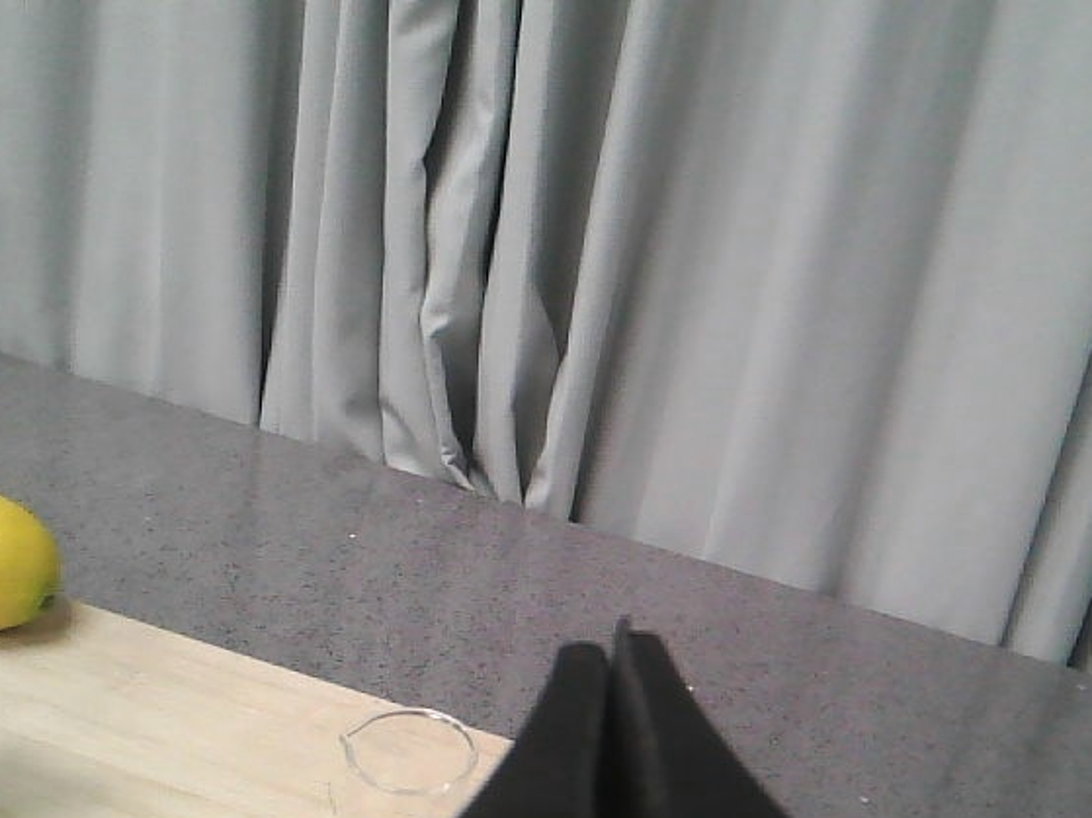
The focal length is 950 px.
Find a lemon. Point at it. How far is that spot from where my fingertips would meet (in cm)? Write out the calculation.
Where the fingertips would meet: pixel (623, 708), depth: about 11.7 cm
Lemon: pixel (22, 557), depth: about 45.3 cm
Forward = object depth - fingertip depth = 45.3 - 11.7 = 33.6 cm
Right of the fingertips: about -28.0 cm
Down from the fingertips: about 1.9 cm
Straight-line distance = sqrt(forward^2 + right^2 + down^2) = sqrt(33.6^2 + (-28.0)^2 + 1.9^2) = 43.8 cm
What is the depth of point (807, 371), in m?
0.709
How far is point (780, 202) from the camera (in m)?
0.683
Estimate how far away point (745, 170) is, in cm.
70.0
